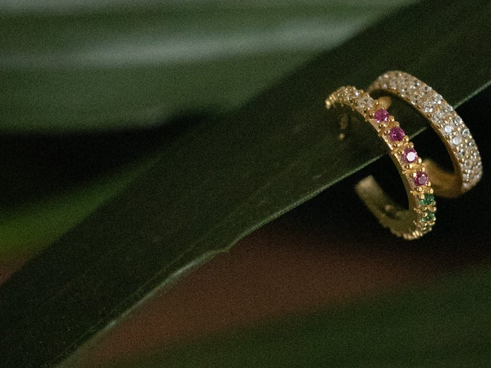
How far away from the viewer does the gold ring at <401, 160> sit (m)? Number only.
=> 0.125
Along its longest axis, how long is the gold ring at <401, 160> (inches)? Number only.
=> 0.5
